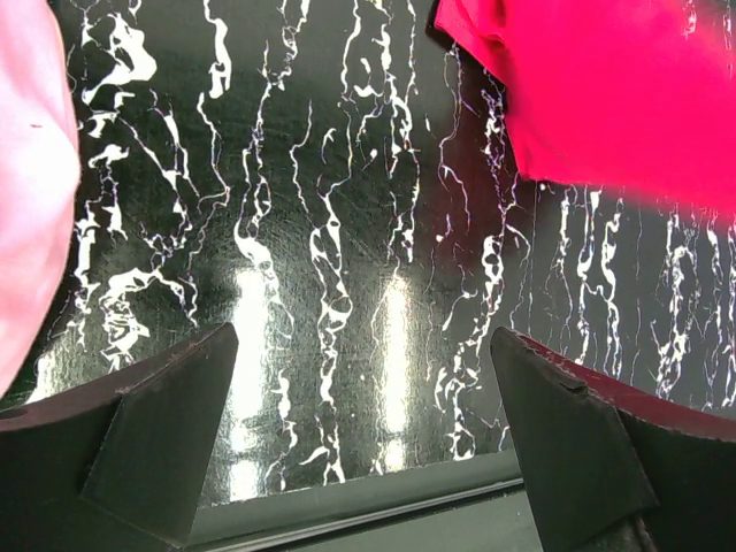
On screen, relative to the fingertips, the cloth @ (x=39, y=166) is higher.
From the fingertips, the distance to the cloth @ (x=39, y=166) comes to 13 centimetres.
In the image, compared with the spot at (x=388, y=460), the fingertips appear higher.
